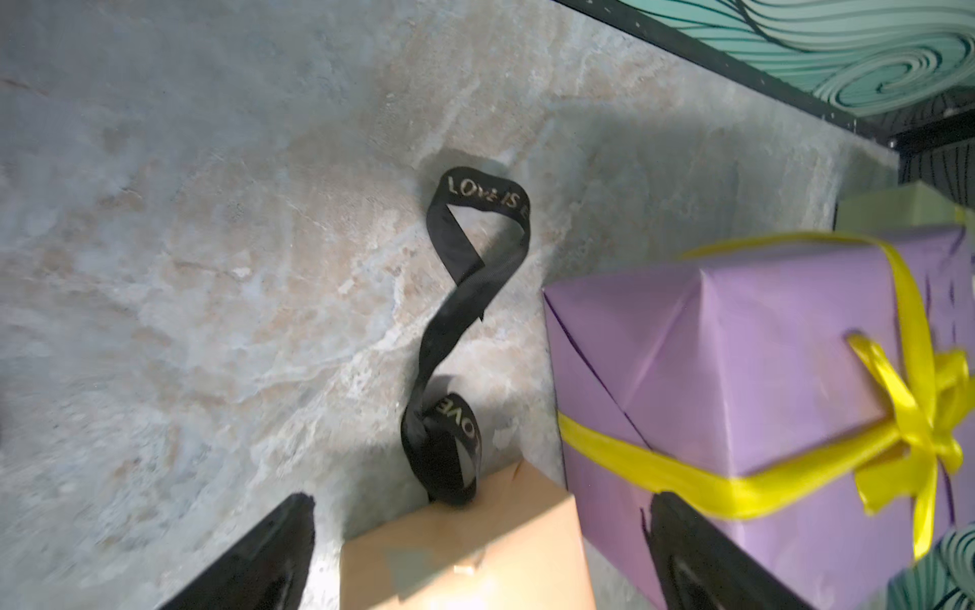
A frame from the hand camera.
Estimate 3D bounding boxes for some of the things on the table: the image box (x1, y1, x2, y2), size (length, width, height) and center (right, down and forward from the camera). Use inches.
black ribbon: [401, 167, 530, 506], [7.6, 2.6, 1.3], [-0.4, 0.7, 8.5] in

